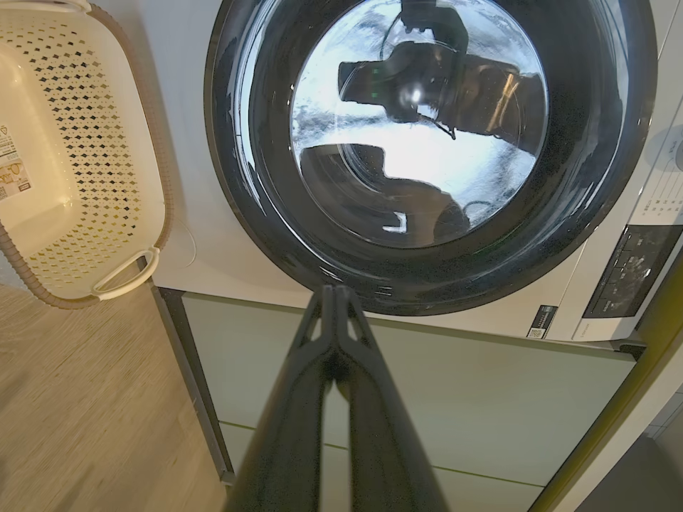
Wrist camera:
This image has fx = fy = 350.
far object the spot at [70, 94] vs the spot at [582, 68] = The spot at [70, 94]
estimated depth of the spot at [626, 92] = 33.0 centimetres
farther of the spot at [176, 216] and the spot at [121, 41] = The spot at [176, 216]
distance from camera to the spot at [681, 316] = 44.0 centimetres
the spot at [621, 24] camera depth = 30.8 centimetres
